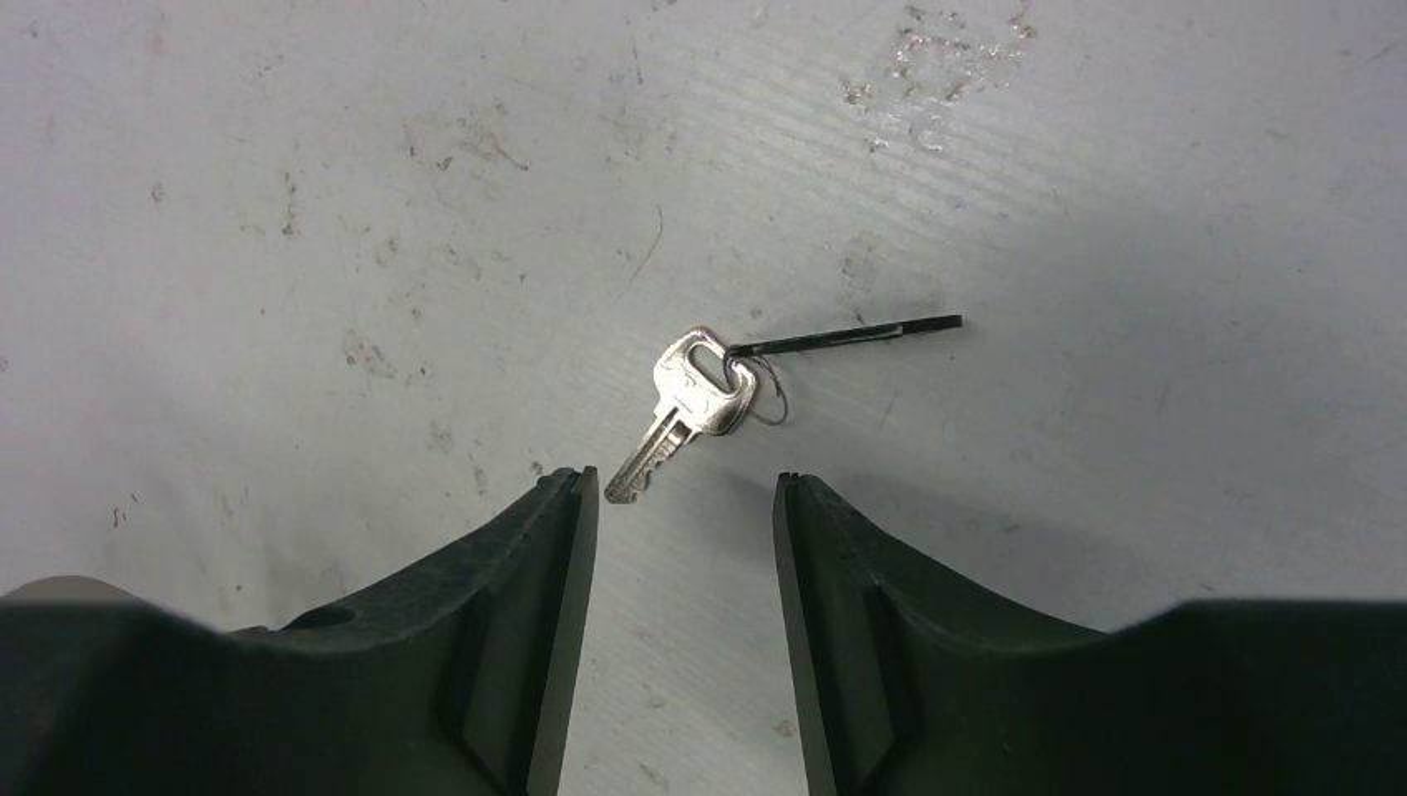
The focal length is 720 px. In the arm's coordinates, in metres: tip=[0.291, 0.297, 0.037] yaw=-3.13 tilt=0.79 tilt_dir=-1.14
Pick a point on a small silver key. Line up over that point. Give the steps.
Small silver key: at (701, 410)
Where the gripper would land: (732, 452)
Gap right in the image ≈ -0.008 m
Gap up in the image ≈ 0.010 m
Image right, in the arm's axes = (cos(yaw), sin(yaw)) = (cos(-3.13), sin(-3.13)) = (-1.000, -0.012)
Image up, in the arm's axes = (-sin(yaw), cos(yaw)) = (0.012, -1.000)
Move = gap right · image right + gap up · image up = -0.008 · (-1.000, -0.012) + 0.010 · (0.012, -1.000) = (0.008, -0.010) m
New position = tip + move = (0.291, 0.297) + (0.008, -0.010) = (0.299, 0.287) m
Distance to move = √(0.008² + (-0.010)²) = 0.013 m
Lined up before moving (within 0.02 m)? 0.013 < 0.02, so yes
